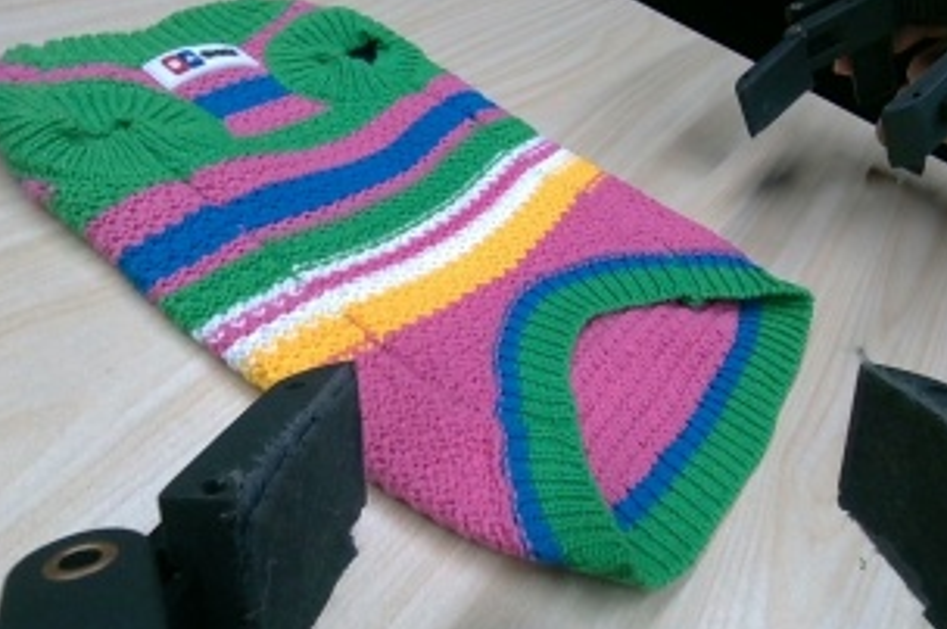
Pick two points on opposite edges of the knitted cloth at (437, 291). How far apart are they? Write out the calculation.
True size ~ 26.7 cm
Edge pixels: (45, 44), (743, 484)
Apparent size = sqrt((743 - 45)**2 + (484 - 44)**2) = 825 px
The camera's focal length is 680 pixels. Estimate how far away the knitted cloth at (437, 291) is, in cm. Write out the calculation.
Depth = focal length * true size / apparent size = 680 * 26.7 / 825 = 22.0 cm
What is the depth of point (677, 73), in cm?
37.7
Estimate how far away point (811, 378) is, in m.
0.235
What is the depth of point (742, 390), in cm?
21.5
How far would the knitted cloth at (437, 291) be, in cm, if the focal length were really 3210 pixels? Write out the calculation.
Depth = focal length * true size / apparent size = 3210 * 26.7 / 825 = 103.9 cm
